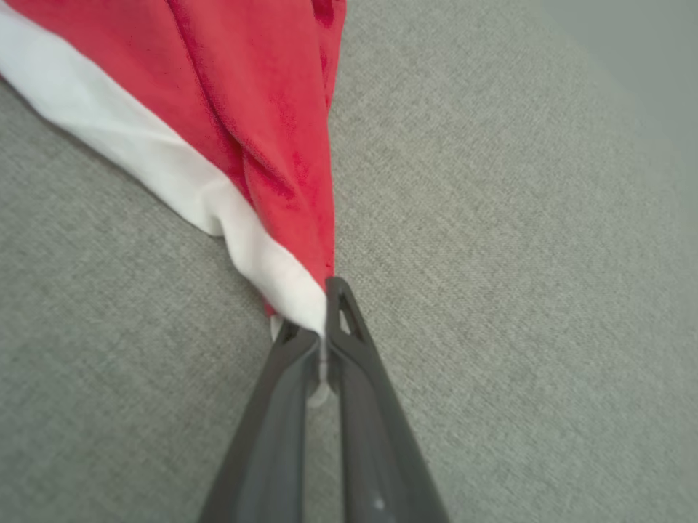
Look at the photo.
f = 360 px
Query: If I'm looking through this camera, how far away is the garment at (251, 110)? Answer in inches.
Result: 4.0 inches
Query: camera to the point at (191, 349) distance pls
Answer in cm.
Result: 9.0 centimeters
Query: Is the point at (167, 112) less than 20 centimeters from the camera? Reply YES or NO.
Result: YES
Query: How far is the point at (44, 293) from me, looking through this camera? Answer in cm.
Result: 7.9 centimeters
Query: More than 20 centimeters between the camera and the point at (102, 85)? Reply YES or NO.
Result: NO
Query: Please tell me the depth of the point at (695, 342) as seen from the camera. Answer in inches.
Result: 8.0 inches
